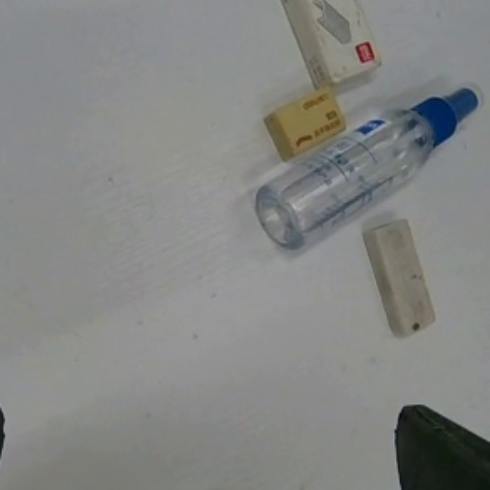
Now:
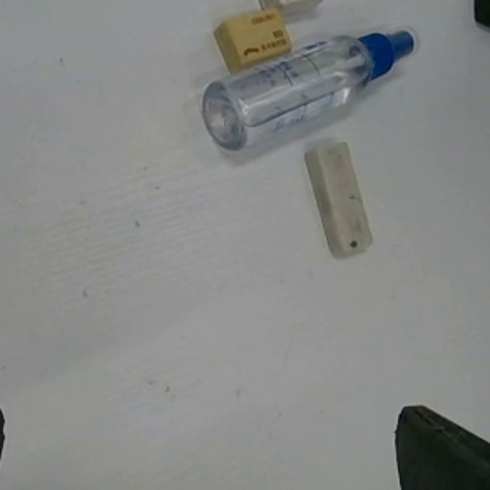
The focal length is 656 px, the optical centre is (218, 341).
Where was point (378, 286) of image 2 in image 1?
[442, 359]
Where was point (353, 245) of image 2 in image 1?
[416, 326]
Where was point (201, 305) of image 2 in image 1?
[262, 407]
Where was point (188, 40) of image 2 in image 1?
[237, 133]
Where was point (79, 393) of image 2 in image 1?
out of view
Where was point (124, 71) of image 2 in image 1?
[174, 178]
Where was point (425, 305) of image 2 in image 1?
out of view
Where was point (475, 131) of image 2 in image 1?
out of view
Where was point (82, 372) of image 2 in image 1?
out of view
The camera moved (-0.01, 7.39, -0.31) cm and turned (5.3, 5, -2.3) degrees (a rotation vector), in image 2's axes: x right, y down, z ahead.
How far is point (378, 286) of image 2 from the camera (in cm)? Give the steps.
Same point in image 1: (442, 359)
Lens distortion: small
With the camera's turn undone = (442, 359) rotated by (-5.3, -5, 2.3) degrees = (379, 427)
Parallax in y = 427 - 286 = 141 px
Pixels from centre = 427 - 341 = 86 px
Depth = (focal length · move down - pixels from centre · move ahead) / parallax = (656 · 7.39 - 86 · (-0.31)) / 141 = (4847.84 - (-26.66)) / 141 = 4874.5 / 141 = 34.6 cm
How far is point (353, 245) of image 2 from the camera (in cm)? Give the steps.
Same point in image 1: (416, 326)
Lens distortion: small
With the camera's turn undone = (416, 326) rotated by (-5.3, -5, 2.3) degrees = (355, 393)
Parallax in y = 393 - 245 = 148 px
Pixels from centre = 393 - 341 = 52 px
Depth = (focal length · move down - pixels from centre · move ahead) / parallax = (656 · 7.39 - 52 · (-0.31)) / 148 = (4847.84 - (-16.12)) / 148 = 4863.96 / 148 = 32.9 cm
